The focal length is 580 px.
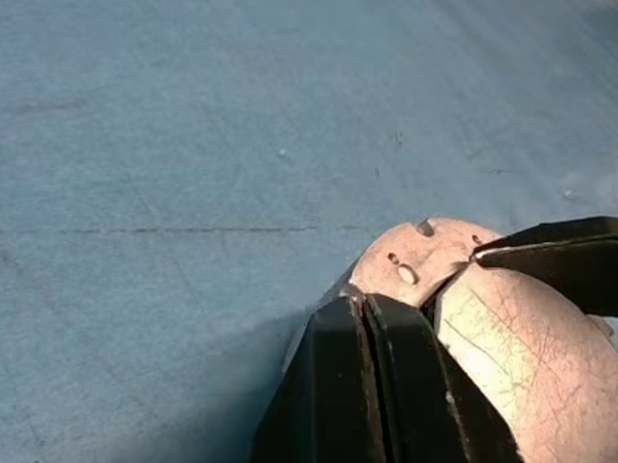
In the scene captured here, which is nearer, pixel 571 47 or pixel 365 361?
pixel 365 361

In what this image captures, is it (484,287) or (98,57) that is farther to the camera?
(98,57)

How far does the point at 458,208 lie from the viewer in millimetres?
235

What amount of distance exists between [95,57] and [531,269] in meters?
0.15

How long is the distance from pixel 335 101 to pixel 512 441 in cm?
18.8

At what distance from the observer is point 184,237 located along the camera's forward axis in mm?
159

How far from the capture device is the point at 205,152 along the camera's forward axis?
0.601ft

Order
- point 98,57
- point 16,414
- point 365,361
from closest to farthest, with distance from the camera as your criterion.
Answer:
point 365,361 → point 16,414 → point 98,57

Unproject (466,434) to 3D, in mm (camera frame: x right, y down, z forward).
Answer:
(18, 23, 65)

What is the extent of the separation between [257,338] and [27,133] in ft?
0.27

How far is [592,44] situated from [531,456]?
1.642 feet

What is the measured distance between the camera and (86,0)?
0.20 meters

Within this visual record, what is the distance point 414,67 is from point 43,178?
201 mm

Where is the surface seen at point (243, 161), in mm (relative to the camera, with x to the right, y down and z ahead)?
(-21, -23, 189)

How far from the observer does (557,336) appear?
120 millimetres

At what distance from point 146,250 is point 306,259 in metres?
0.05

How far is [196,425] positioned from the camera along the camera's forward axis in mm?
128

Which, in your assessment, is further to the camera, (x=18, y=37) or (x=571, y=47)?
(x=571, y=47)

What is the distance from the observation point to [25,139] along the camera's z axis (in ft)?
0.50

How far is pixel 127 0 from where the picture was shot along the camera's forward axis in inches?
8.37

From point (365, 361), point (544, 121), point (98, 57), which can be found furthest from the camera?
point (544, 121)

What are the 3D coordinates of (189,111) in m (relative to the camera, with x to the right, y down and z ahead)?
(-0.040, -0.040, 0.192)

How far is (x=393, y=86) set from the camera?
0.27 metres
